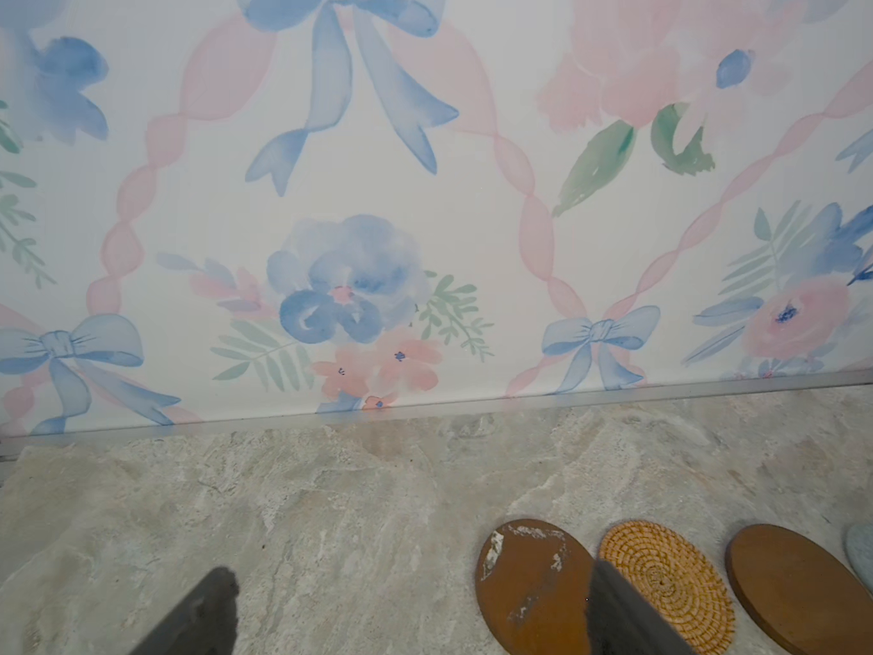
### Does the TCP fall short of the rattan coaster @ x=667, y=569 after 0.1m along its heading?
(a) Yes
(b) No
(a) Yes

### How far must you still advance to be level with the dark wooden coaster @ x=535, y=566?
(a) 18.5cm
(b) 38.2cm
(a) 18.5cm

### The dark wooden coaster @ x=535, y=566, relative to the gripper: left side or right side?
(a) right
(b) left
(a) right

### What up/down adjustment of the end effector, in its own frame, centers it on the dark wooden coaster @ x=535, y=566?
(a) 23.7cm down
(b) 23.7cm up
(a) 23.7cm down

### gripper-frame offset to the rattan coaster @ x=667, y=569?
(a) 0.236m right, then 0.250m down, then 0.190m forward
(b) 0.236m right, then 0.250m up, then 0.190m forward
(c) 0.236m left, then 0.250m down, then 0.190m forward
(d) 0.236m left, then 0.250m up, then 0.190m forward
(a) 0.236m right, then 0.250m down, then 0.190m forward

